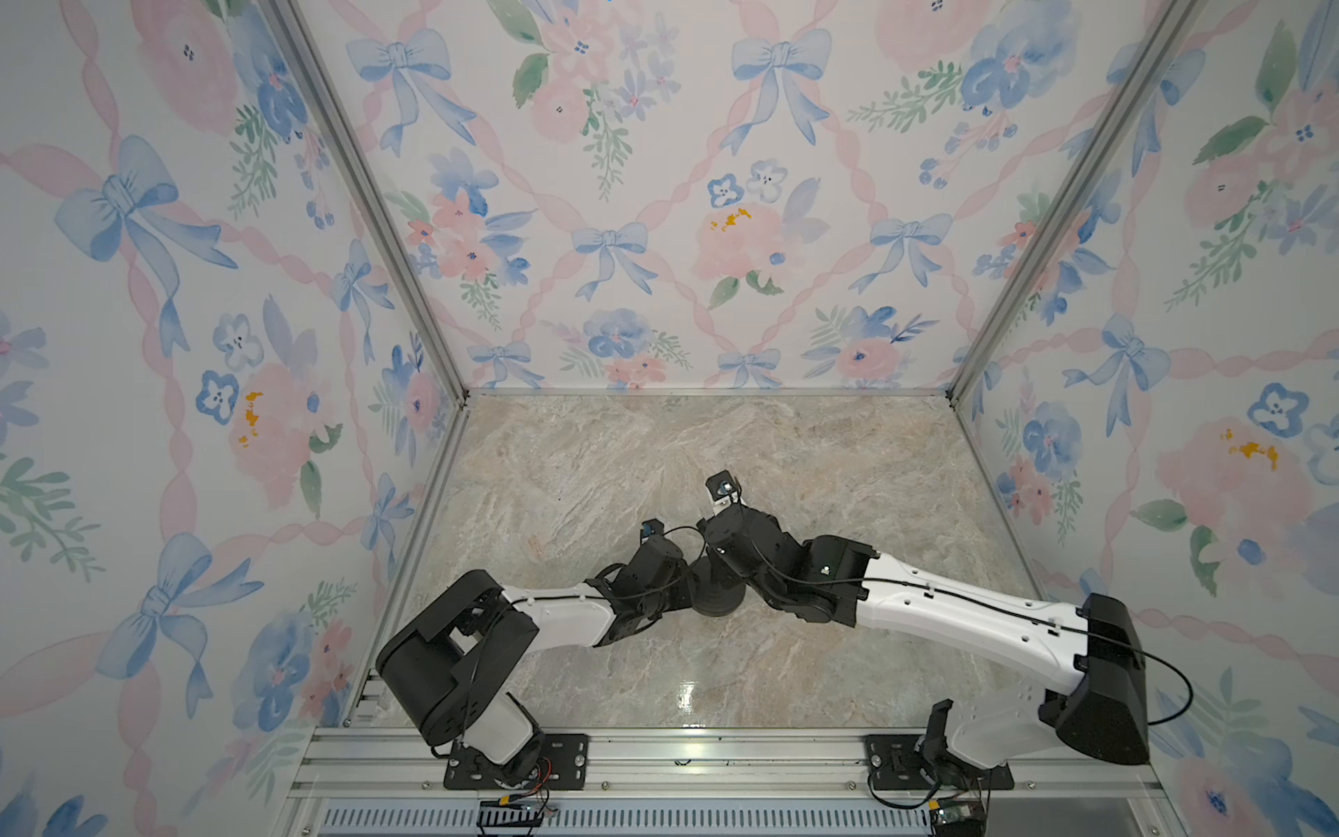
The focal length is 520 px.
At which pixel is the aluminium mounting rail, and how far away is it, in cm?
(770, 785), 75.0 cm
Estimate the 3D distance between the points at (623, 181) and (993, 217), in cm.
66.7
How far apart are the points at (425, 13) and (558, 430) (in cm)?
71.9
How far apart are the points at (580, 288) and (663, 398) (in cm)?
31.4
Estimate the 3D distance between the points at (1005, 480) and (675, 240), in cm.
84.4
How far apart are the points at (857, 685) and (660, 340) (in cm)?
76.9
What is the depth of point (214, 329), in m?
0.593
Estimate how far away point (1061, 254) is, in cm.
93.8
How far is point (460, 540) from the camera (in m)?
0.988
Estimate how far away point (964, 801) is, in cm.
75.0
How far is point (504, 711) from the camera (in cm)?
56.7
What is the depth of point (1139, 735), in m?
0.415
